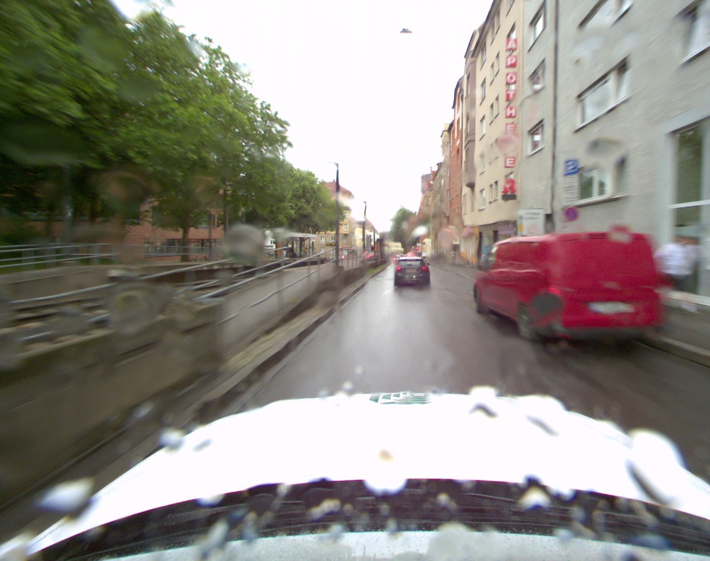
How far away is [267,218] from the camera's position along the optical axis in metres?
48.4

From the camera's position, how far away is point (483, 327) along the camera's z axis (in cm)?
708

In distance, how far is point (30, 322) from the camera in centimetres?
952

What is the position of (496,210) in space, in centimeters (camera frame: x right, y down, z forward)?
(932, -447, 2318)

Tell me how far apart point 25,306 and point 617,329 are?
606 inches

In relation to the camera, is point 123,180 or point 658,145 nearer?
point 658,145

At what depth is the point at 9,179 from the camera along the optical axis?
18.4 metres

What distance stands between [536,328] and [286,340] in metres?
3.96

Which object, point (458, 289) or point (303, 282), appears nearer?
point (303, 282)

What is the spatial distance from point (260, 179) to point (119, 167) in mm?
10161

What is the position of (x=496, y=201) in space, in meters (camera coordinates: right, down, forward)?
(9.37, -5.14, 23.29)

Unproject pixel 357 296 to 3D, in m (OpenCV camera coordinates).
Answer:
(0.14, 0.54, 13.83)

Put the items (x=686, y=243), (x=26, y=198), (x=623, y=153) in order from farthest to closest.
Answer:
(x=26, y=198) → (x=623, y=153) → (x=686, y=243)

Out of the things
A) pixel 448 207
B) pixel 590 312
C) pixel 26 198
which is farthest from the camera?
pixel 448 207

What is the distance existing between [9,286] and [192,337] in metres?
11.4

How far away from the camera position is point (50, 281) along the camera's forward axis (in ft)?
43.0

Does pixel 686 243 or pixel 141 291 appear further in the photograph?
pixel 141 291

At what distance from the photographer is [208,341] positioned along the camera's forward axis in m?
4.34

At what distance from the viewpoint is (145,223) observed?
124 feet

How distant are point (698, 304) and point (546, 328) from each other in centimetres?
478

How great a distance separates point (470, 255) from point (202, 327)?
3228 centimetres

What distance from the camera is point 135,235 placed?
4256 centimetres

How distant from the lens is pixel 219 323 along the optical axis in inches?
178
